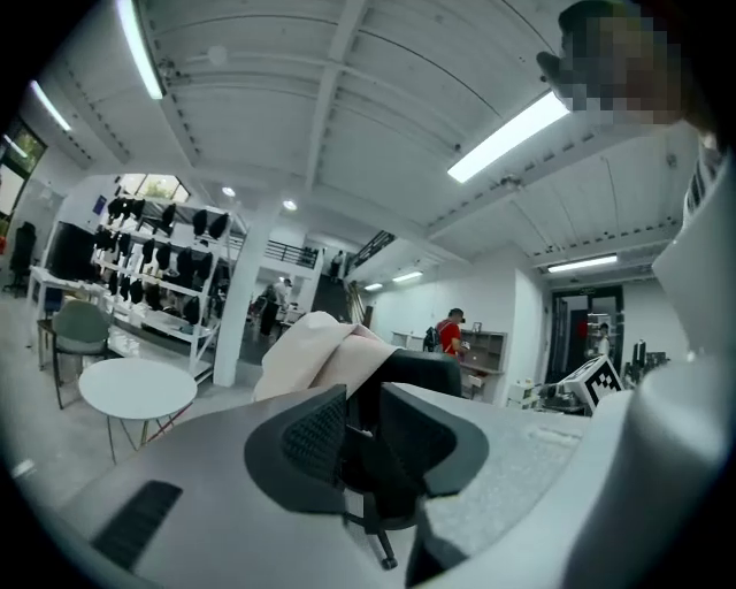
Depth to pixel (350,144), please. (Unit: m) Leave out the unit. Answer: 1.54
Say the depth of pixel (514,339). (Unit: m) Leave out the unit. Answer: 2.22
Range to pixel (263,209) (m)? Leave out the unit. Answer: 1.96
